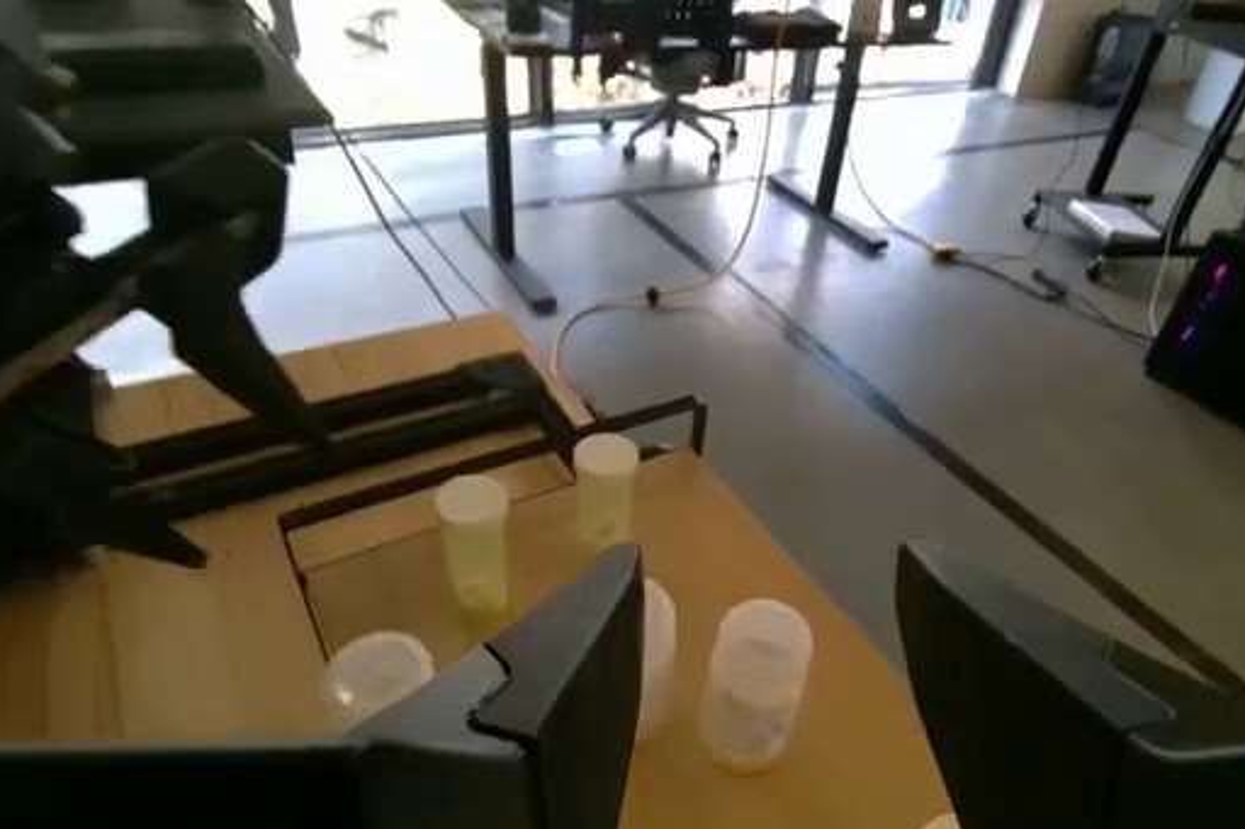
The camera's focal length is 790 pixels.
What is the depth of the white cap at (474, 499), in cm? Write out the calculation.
True span ≈ 2.6 cm
Opposite edges: (436, 499), (506, 499)
Apparent span = 506 − 436 = 70 px
Depth = focal length × true span ÷ apparent span = 790 × 2.6 ÷ 70 = 29.3 cm
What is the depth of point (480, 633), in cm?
32.1
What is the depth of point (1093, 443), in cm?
225.8
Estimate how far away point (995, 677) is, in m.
0.078
